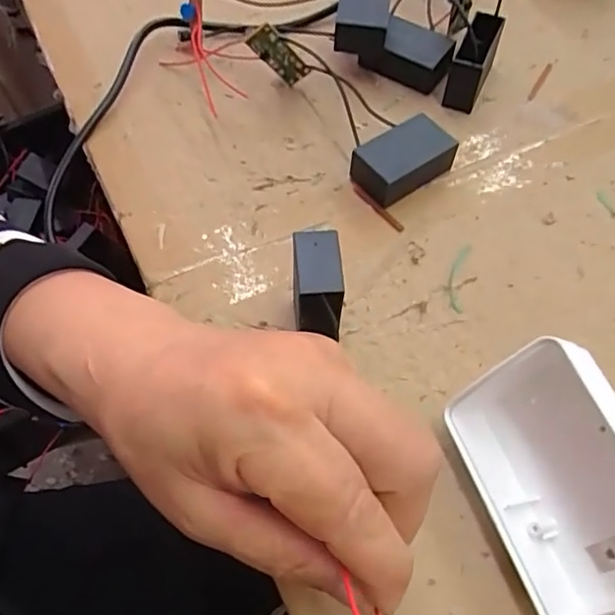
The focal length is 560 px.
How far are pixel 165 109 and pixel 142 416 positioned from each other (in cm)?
23.2

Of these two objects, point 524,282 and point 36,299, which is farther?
point 524,282

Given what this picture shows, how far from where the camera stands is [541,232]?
0.288 m

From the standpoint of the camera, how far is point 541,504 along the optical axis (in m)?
0.208

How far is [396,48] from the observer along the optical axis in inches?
13.15

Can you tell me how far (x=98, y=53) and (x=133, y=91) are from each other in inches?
1.75

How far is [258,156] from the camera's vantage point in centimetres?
31.3

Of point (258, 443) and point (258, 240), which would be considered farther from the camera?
point (258, 240)

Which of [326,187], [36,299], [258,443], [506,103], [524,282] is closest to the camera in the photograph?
[258,443]

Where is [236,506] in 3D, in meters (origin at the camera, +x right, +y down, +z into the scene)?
(-0.020, 0.057, 0.154)

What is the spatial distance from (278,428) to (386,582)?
0.052 metres

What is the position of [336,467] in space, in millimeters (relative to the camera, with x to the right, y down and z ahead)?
(7, 41, 140)

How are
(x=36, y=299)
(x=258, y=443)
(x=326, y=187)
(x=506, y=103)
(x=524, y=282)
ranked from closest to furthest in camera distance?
(x=258, y=443) < (x=36, y=299) < (x=524, y=282) < (x=326, y=187) < (x=506, y=103)

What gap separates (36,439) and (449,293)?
0.445 meters

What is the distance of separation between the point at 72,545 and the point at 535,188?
38.6cm

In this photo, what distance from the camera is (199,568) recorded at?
0.381 metres

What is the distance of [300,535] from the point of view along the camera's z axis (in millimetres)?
153

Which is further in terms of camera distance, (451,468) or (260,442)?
(451,468)

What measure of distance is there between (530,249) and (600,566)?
0.495 ft

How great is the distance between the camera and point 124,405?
16.2 cm

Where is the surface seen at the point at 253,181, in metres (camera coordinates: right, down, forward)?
(-0.028, -0.064, 0.304)

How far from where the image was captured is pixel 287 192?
0.996 ft

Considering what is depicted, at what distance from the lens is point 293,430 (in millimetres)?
140
